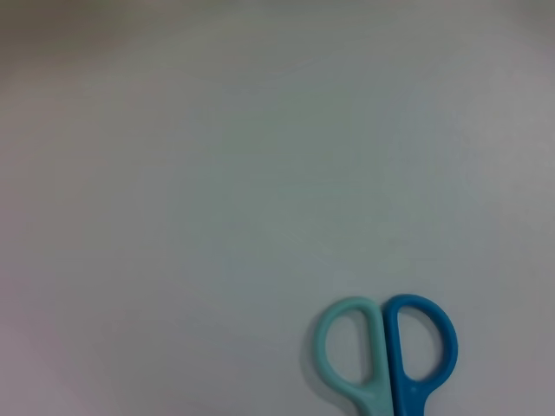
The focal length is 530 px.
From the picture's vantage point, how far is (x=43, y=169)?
0.653ft

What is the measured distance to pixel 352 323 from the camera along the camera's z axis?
0.197 m

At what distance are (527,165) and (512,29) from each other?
6.4cm

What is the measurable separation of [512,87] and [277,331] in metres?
0.144

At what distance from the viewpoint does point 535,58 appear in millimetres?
233

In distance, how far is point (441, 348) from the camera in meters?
0.198

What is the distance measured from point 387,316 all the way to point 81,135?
0.134 metres

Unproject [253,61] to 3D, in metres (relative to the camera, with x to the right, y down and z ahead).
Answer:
(-0.008, -0.062, 0.219)

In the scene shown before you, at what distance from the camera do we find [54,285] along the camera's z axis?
0.618ft

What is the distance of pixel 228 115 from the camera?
0.695 ft

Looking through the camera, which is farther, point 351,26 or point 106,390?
point 351,26

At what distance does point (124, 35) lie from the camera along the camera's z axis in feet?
0.709

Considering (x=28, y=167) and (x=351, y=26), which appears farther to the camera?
(x=351, y=26)

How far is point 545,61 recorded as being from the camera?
233 mm

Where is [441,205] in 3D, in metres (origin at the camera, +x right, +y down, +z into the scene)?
(0.068, -0.002, 0.212)

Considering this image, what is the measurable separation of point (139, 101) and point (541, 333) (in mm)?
179

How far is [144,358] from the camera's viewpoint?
18.5 cm

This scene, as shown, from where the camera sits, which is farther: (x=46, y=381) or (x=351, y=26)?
(x=351, y=26)

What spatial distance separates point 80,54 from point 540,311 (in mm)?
206

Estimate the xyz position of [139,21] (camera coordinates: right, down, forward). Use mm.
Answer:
(-54, -78, 219)
